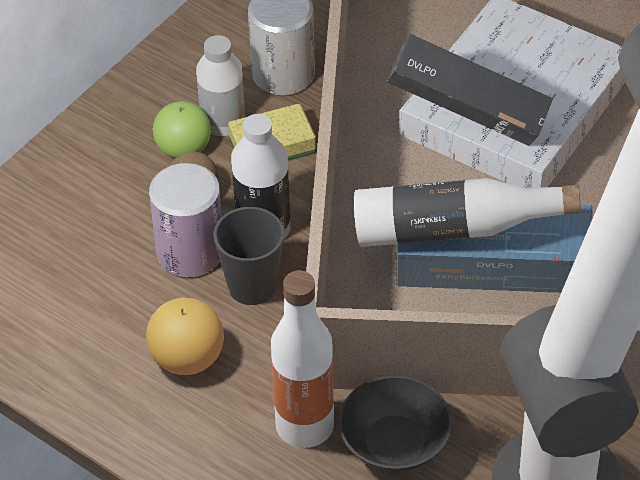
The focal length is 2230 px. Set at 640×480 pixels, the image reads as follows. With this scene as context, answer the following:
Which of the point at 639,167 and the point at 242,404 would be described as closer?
the point at 639,167

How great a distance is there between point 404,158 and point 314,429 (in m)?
0.402

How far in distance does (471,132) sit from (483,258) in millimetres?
201

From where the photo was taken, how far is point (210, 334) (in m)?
2.290

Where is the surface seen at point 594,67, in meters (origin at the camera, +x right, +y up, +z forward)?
(0.313, 0.196, 2.543)

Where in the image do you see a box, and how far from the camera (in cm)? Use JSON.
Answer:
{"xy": [537, 66], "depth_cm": 254.6}

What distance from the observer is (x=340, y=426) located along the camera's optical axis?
224.2 centimetres

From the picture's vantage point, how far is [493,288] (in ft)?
7.842

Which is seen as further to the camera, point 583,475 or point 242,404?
point 242,404

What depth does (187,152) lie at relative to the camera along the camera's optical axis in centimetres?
246.4

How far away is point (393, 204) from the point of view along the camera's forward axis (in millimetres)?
2303

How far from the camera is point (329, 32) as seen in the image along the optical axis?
2.482 metres

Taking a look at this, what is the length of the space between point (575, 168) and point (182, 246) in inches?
18.11

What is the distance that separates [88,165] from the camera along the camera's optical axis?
99.33 inches

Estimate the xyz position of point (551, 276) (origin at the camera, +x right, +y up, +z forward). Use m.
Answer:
(0.245, -0.039, 2.361)

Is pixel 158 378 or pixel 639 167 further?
pixel 158 378

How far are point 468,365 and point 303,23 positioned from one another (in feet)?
1.550

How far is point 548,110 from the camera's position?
2.441 meters
